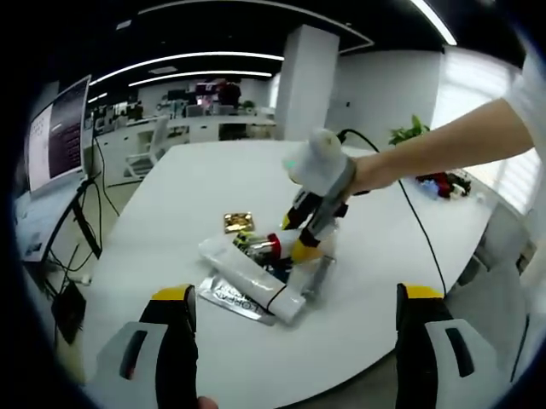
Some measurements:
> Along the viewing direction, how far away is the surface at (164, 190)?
About 1.5ft.
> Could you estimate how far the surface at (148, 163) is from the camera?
About 4.1ft.
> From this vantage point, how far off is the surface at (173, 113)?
About 12.4ft.
